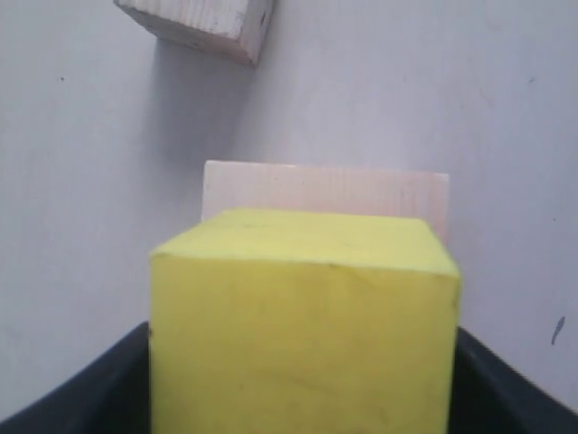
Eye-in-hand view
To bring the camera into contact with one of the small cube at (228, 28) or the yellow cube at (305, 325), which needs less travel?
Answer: The yellow cube.
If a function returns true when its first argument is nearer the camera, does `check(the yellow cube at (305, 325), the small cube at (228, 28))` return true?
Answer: Yes.
